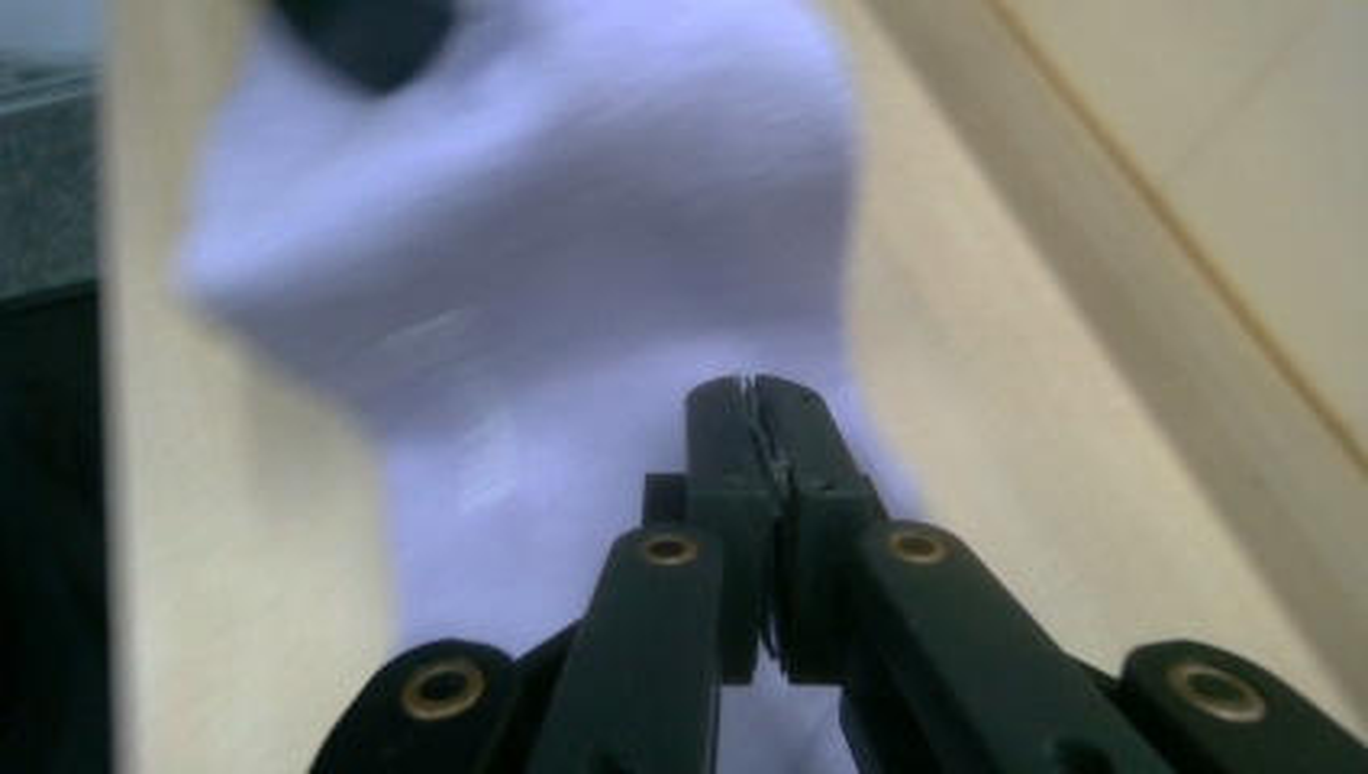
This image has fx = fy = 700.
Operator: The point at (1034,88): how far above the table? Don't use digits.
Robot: Zero inches.
